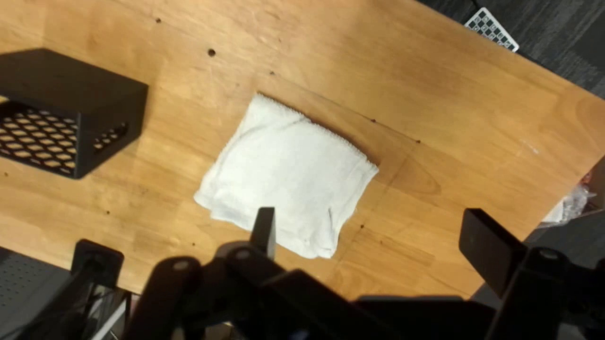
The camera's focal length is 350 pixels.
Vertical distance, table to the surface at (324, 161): 2 cm
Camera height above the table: 44 cm
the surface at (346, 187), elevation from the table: 2 cm
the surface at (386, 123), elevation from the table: 0 cm
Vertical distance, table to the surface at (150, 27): 0 cm
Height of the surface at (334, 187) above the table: 2 cm
